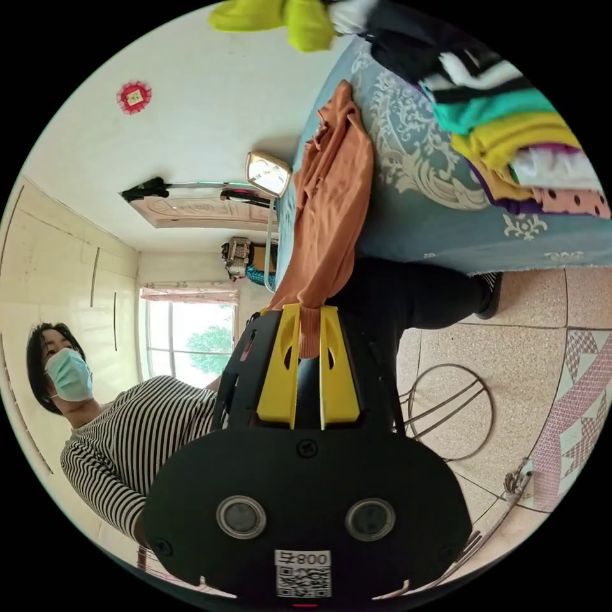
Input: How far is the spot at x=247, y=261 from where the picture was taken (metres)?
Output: 2.400 m
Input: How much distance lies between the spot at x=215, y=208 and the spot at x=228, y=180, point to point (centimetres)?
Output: 65.1 cm
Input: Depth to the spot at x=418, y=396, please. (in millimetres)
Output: 735 mm
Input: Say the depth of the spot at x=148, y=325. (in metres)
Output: 2.778 m
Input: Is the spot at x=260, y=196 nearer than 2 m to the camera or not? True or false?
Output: true
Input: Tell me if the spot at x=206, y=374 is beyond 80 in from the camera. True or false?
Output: true
